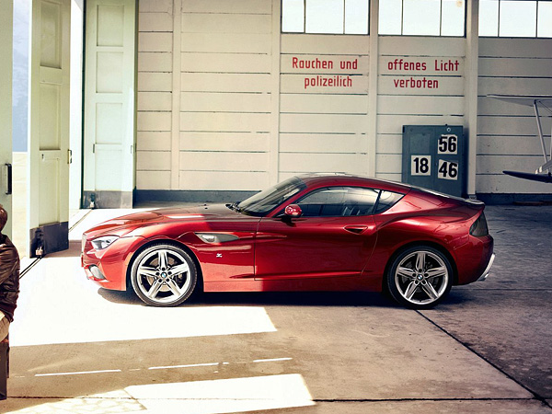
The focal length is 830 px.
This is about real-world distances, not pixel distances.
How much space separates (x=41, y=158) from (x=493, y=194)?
12.1 m

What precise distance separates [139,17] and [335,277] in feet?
40.5

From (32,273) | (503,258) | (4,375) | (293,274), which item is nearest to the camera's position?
(4,375)

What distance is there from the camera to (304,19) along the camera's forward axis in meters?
18.9

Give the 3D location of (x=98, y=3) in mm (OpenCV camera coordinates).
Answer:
(-3600, -4144, 16759)

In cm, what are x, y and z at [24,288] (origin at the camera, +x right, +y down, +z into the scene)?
(-256, 83, 835)

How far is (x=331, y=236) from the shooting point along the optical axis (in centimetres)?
762

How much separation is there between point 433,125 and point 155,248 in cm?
1265

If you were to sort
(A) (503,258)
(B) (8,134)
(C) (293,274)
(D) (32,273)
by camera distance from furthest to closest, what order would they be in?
(A) (503,258), (D) (32,273), (C) (293,274), (B) (8,134)

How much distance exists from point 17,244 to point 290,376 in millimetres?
7310

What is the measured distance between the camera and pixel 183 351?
6064mm

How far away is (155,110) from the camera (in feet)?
60.9

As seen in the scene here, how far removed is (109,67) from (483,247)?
1102cm

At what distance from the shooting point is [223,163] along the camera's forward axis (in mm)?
18957

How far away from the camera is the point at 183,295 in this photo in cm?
755

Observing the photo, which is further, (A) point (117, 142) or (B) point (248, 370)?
(A) point (117, 142)

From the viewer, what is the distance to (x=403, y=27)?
19128 mm

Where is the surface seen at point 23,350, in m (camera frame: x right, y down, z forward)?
(-1.84, 1.04, 5.98)

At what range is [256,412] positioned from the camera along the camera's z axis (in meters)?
4.78

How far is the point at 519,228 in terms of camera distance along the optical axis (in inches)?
568

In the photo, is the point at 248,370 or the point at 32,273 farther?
the point at 32,273

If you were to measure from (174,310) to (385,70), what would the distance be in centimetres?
1279

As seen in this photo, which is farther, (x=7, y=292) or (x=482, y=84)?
(x=482, y=84)
